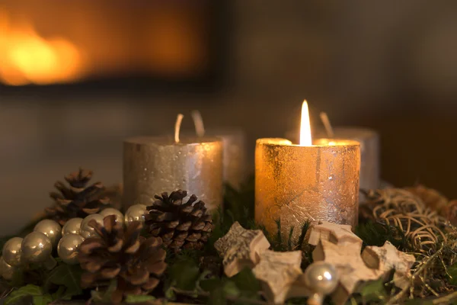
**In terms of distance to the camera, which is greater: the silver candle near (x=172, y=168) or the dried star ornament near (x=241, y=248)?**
silver candle

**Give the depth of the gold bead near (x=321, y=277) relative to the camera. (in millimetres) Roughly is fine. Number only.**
466

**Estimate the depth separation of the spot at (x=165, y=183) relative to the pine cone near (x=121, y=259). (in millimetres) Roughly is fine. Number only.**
97

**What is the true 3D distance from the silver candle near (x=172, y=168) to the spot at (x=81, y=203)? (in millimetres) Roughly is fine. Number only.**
73

